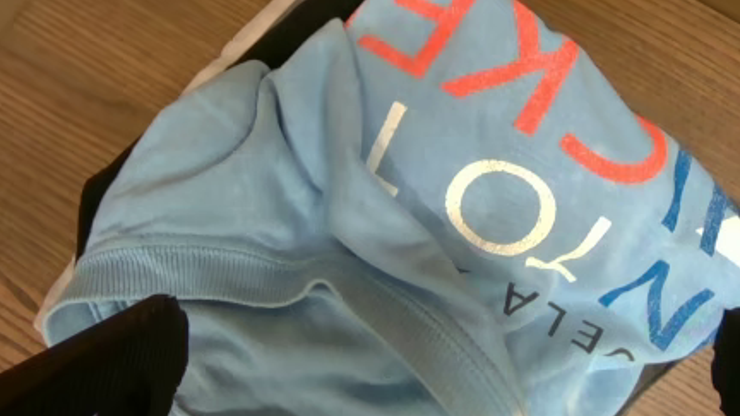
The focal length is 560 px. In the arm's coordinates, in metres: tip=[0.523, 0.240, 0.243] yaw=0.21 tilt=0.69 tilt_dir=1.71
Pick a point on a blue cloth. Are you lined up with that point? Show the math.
Blue cloth: at (439, 242)
Where the gripper would land if lowered straight down: (432, 295)
Error right in the picture ~ 0.003 m
Error up in the picture ~ 0.017 m
Picture right, in the arm's axes = (cos(yaw), sin(yaw)) = (cos(0.21), sin(0.21)) = (0.978, 0.208)
Picture up, in the arm's axes = (-sin(yaw), cos(yaw)) = (-0.208, 0.978)
Move = error right * picture right + error up * picture up = 0.003 * (0.978, 0.208) + 0.017 * (-0.208, 0.978) = (-0.001, 0.017) m
Target = tip + move = (0.523, 0.240) + (-0.001, 0.017) = (0.522, 0.257) m
Distance to move = sqrt((-0.001)**2 + 0.017**2) = 0.017 m
Lined up (within 0.02 m)? 0.017 < 0.02, so yes
